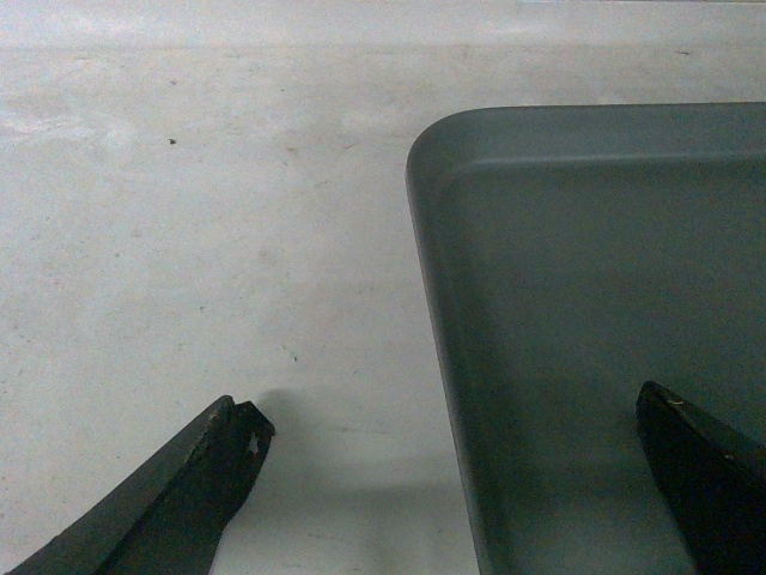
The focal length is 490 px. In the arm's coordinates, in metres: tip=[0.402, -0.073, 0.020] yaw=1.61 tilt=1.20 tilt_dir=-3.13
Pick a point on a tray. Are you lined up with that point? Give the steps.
Tray: pixel (599, 265)
Where the gripper would land if lowered straight down: (429, 417)
Offset right in the picture: about 0.051 m
Offset up in the picture: about 0.044 m
Picture right, in the arm's axes = (cos(yaw), sin(yaw)) = (cos(1.61), sin(1.61)) = (-0.039, 0.999)
Picture up, in the arm's axes = (-sin(yaw), cos(yaw)) = (-0.999, -0.039)
Move = offset right * picture right + offset up * picture up = 0.051 * (-0.039, 0.999) + 0.044 * (-0.999, -0.039) = (-0.046, 0.049) m
Goal = tip + move = (0.402, -0.073) + (-0.046, 0.049) = (0.356, -0.024) m
Distance to move = sqrt((-0.046)^2 + 0.049^2) = 0.067 m
Lined up (within 0.02 m)? 0.067 >= 0.02, so no
